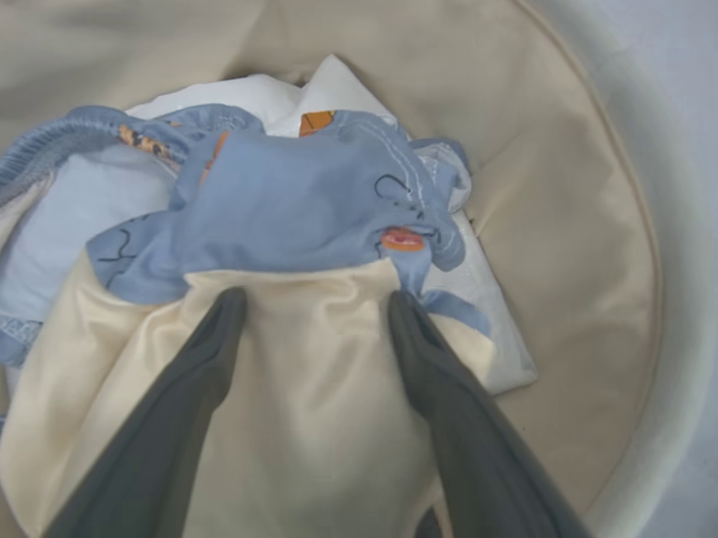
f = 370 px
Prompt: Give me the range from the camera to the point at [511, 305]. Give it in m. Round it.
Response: Looks like 0.18 metres.

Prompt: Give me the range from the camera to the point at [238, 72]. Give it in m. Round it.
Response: Looks like 0.19 metres.

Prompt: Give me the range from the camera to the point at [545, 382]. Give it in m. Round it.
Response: Looks like 0.16 metres.

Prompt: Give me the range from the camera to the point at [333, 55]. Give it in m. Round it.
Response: Looks like 0.18 metres.

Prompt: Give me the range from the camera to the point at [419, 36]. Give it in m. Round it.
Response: Looks like 0.16 metres.

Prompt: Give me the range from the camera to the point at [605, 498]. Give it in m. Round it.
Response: Looks like 0.11 metres.

